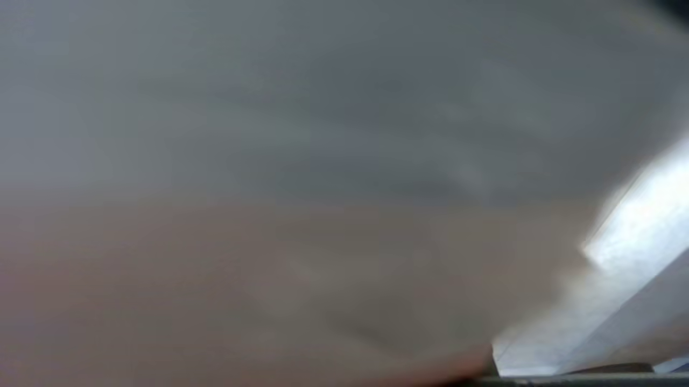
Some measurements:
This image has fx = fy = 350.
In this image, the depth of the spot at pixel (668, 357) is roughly 867 millimeters.
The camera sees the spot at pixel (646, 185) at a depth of 427 millimeters.
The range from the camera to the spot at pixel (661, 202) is 454 millimeters.
